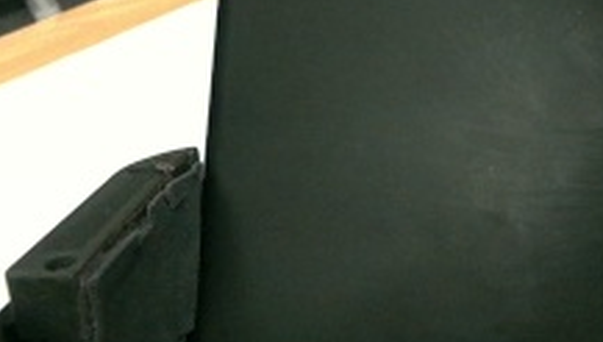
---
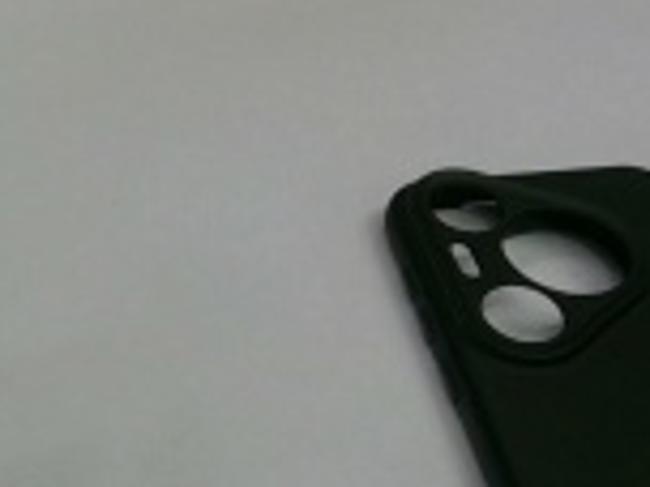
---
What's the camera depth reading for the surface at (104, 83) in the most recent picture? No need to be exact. ~29 centimeters.
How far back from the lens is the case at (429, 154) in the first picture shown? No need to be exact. ~11 centimeters.
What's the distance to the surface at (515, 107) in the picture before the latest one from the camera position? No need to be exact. ~11 centimeters.
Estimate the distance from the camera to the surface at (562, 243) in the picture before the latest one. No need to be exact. ~9 centimeters.
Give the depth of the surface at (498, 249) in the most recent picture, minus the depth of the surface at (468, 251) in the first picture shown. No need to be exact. 13 centimeters.
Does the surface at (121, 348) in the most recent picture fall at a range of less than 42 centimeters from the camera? Yes.
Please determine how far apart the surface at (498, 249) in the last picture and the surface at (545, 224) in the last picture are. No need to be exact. ~2 centimeters.
